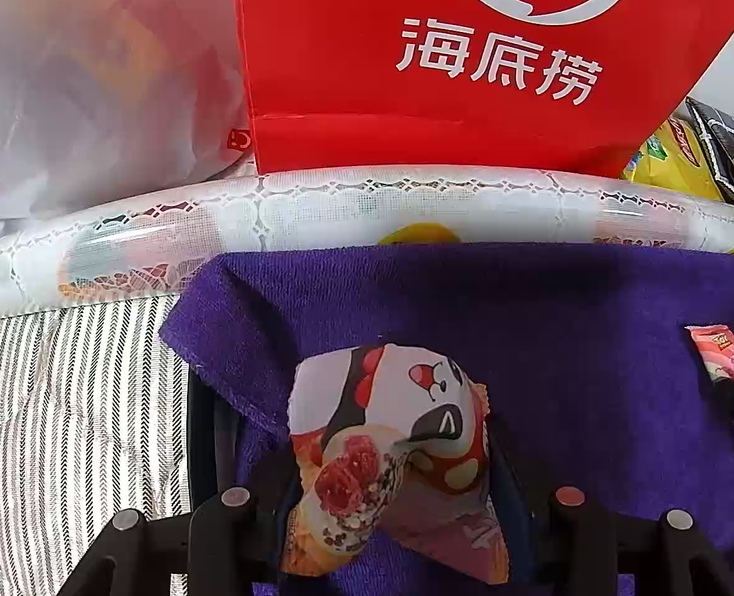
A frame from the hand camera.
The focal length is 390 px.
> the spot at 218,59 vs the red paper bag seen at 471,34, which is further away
The spot at 218,59
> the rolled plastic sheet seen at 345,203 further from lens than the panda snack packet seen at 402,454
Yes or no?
Yes
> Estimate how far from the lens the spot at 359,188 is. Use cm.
14.0 cm
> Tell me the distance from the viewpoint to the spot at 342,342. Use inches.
6.1 in
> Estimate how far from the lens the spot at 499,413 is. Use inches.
5.8 in
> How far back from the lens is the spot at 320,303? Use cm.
14.8 cm
